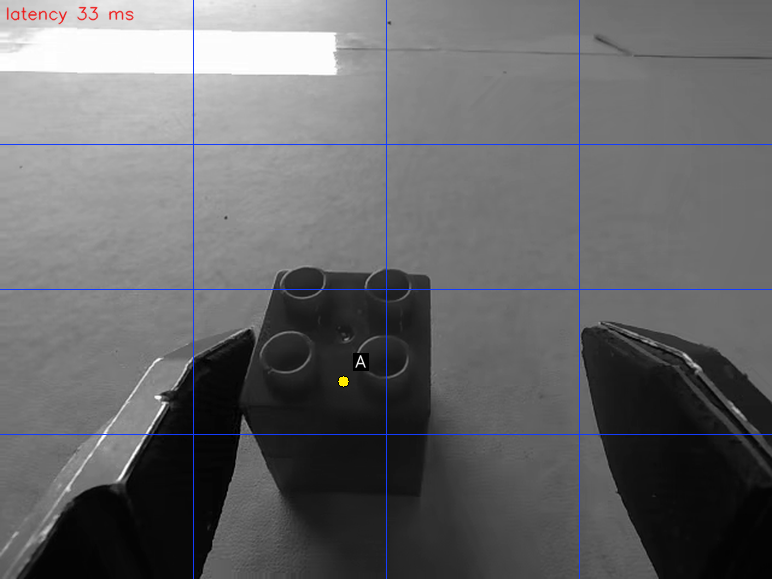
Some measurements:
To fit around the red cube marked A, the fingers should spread 0.03 metres.
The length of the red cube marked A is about 0.05 metres.
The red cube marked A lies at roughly 0.08 metres from the camera.
